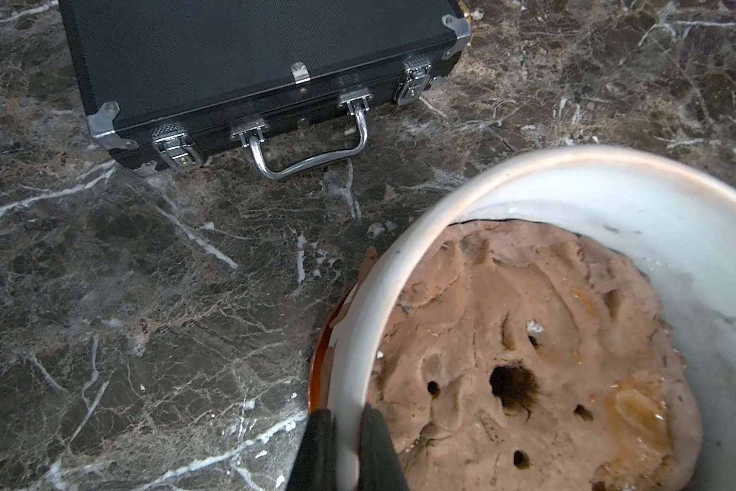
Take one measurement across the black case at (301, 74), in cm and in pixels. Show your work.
True size ≈ 29.2 cm
Edges: (77, 74), (448, 74)
Size in the image = 448 − 77 = 371 px
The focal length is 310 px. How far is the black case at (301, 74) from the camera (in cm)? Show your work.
Depth = focal length × true size / size in the image = 310 × 29.2 / 371 = 24.4 cm
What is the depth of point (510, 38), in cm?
33.1
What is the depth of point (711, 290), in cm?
13.0
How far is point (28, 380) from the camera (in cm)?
22.9
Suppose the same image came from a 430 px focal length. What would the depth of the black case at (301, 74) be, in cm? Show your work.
Depth = focal length × true size / size in the image = 430 × 29.2 / 371 = 33.8 cm
